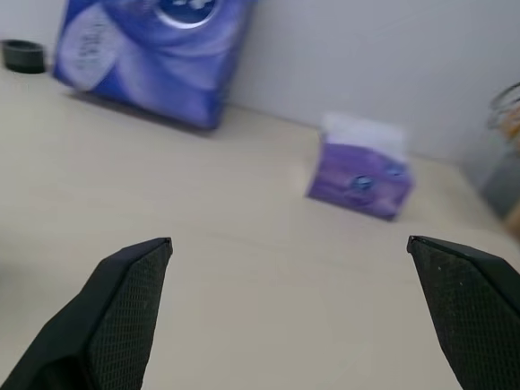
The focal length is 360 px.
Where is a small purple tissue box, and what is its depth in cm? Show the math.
Position in the image: (357, 178)
Edge pixels: (318, 166), (409, 193)
Size in pixels = √((409 - 318)² + (193 - 166)²) = 95 px
Real size ≈ 11.9 cm
Depth = focal length · real size / size in pixels = 360 · 11.9 / 95 = 45.1 cm
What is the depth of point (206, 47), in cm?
47.8
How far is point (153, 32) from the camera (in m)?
0.477
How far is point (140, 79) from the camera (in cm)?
49.3
